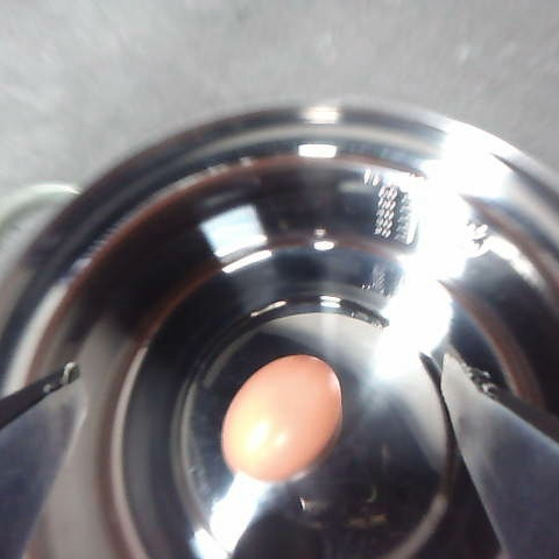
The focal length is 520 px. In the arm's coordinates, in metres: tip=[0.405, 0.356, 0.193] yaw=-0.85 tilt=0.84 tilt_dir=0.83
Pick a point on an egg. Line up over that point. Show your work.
Egg: at (282, 417)
Spot straight below the gripper: (290, 436)
Error right in the image ≈ -0.003 m
Error up in the image ≈ 0.007 m
Image right, in the arm's axes = (cos(yaw), sin(yaw)) = (cos(-0.85), sin(-0.85)) = (0.660, -0.751)
Image up, in the arm's axes = (-sin(yaw), cos(yaw)) = (0.751, 0.660)
Move = error right * image right + error up * image up = -0.003 * (0.660, -0.751) + 0.007 * (0.751, 0.660) = (0.003, 0.007) m
Target = tip + move = (0.405, 0.356) + (0.003, 0.007) = (0.408, 0.363) m
Length of the move = sqrt(0.003^2 + 0.007^2) = 0.008 m
Lined up to begin with (within 0.02 m)? 0.008 < 0.02, so yes
